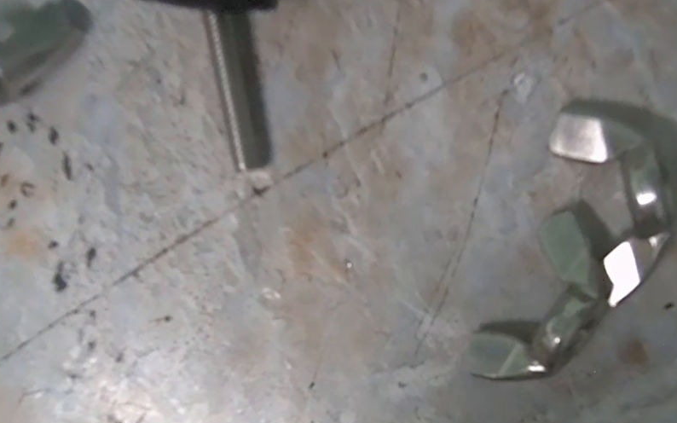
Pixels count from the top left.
Give the depth of the point at (x=363, y=294) relative to the camera. No need to be exact.
around 94 millimeters
Depth reading at the point at (x=52, y=402)? No need to be exact.
around 105 millimeters
Find the distance between the point at (x=514, y=176) and the camera. No need to be exact.
around 90 millimeters
Checking: how far is the point at (x=234, y=272) from my camera right now? No need to be exact.
around 99 millimeters
Is the point at (x=375, y=24) out past 190 millimeters from the camera?
nope
Can you estimate how far the point at (x=514, y=176) is from the point at (x=234, y=272)? No need to be exact.
around 48 millimeters
Let me know the depth of the point at (x=451, y=242). No need to be exact.
around 92 millimeters
what is distance of the point at (x=328, y=157) to the camera
No need to be exact.
around 96 millimeters
